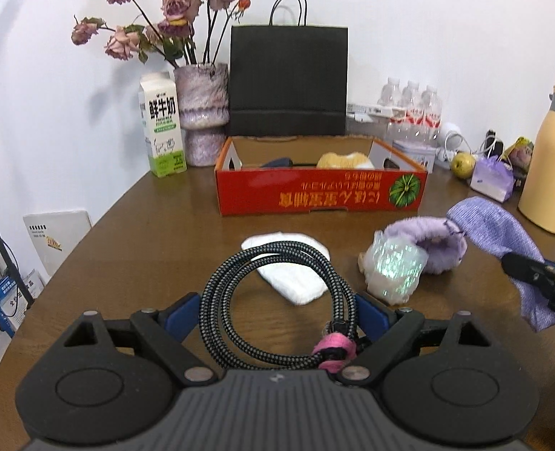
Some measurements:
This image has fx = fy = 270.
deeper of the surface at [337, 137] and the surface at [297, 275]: The surface at [337, 137].
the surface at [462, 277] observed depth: 263 mm.
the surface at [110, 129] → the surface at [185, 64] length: 337 mm.
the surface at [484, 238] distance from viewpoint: 169 mm.
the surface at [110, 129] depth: 638 mm.
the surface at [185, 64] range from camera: 479 mm.
